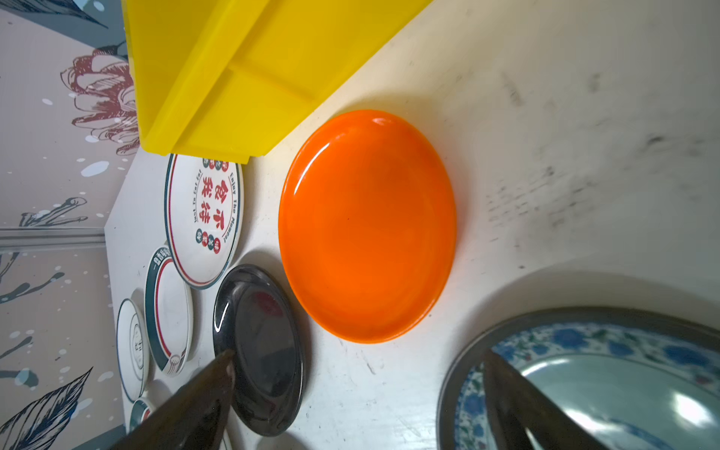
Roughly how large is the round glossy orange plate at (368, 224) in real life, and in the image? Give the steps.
Physical size ≈ 14.6 cm
Edge pixels: (367, 110), (367, 342)
Size in the image = 342 - 110 = 232 px
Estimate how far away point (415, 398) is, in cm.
16.9
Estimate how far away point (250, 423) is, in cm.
24.7
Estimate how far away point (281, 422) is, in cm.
22.1
